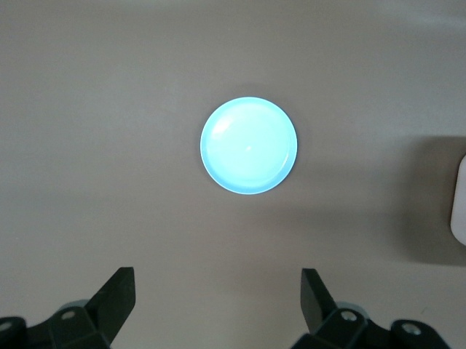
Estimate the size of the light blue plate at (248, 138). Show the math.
Physical size ≈ 18.7 cm
Edges: (248, 97), (248, 193)
Size in pixels = 193 − 97 = 96 px
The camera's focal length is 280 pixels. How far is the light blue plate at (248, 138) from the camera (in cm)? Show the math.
Distance from the camera = focal length × physical size / size in pixels = 280 × 18.7 / 96 = 54.5 cm
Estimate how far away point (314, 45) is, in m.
0.532
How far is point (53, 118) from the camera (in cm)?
57.6
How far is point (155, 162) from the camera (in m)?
0.576
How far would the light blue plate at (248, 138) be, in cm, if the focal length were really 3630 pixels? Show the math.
Distance from the camera = focal length × physical size / size in pixels = 3630 × 18.7 / 96 = 707.1 cm
